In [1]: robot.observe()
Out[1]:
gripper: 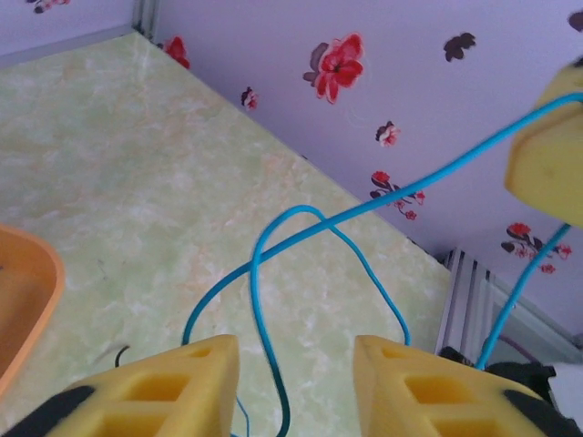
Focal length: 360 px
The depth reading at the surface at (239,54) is 25 in.
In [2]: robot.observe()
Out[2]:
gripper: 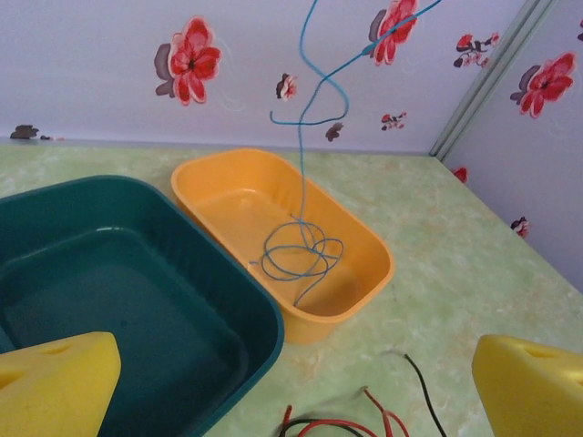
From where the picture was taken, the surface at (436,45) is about 25 in away.
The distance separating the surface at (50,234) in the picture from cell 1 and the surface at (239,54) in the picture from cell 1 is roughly 17 in.
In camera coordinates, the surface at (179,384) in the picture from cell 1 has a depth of 3 in.
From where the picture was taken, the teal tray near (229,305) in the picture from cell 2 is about 13 in away.
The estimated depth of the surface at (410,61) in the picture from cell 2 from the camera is 25 in.
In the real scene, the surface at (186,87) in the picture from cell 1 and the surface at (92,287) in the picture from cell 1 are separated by 15 in, point to point.
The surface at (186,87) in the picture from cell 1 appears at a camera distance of 24 in.
